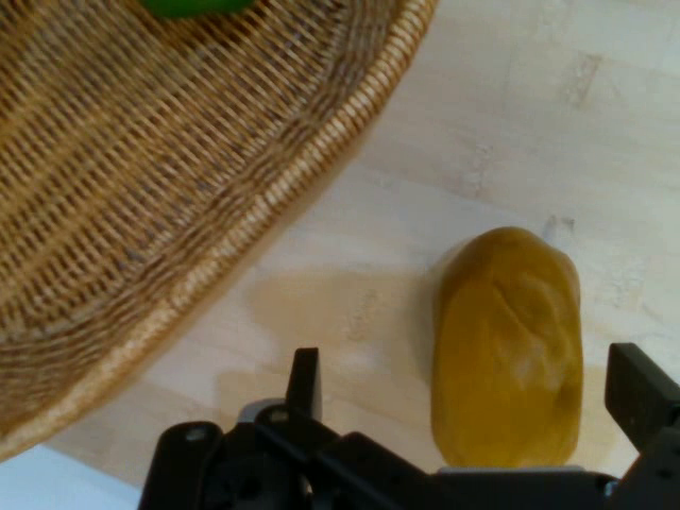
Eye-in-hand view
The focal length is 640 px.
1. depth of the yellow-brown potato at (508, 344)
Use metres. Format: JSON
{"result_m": 0.207}
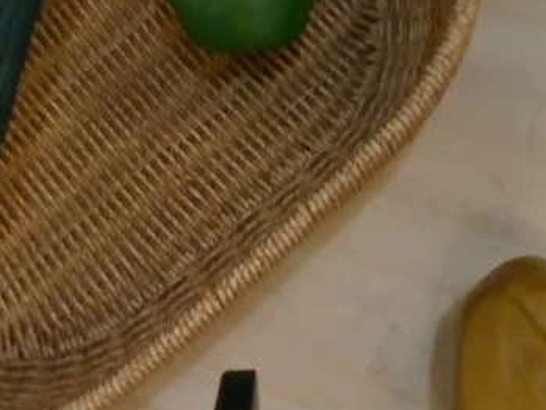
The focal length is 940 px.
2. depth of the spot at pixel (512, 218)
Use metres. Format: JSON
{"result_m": 0.392}
